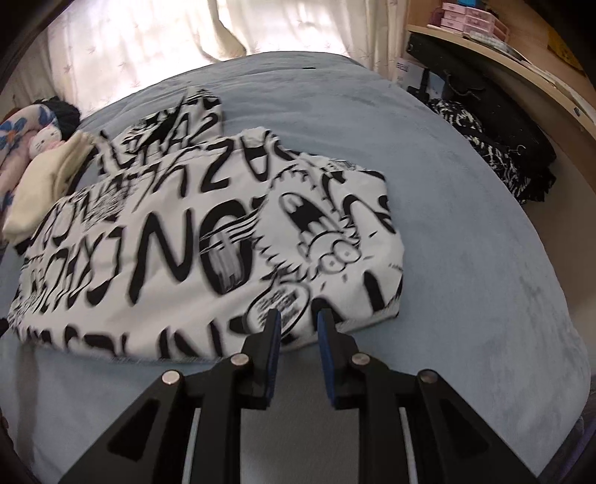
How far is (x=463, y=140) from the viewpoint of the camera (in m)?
0.357

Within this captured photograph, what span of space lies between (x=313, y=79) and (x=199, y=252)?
59.0cm

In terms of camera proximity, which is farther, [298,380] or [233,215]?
[233,215]

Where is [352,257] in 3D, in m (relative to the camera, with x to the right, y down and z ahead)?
(0.047, 0.000, 0.199)

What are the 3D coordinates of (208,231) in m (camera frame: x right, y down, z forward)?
(-0.093, -0.026, 0.220)

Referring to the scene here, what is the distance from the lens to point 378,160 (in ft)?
0.980

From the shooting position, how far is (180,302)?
179mm

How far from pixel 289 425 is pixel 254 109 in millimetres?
518

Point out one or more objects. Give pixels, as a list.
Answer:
- wooden shelf [529, 76]

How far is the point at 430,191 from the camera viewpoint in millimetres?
266

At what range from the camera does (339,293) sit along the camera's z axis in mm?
178

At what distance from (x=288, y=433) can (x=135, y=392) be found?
0.475ft

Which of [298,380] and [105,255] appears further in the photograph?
[105,255]

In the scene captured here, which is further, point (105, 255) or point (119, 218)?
point (119, 218)

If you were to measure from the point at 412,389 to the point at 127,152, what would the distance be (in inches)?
20.49

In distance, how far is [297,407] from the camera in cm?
14.5

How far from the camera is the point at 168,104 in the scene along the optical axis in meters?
0.462

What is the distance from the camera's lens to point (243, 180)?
257 mm
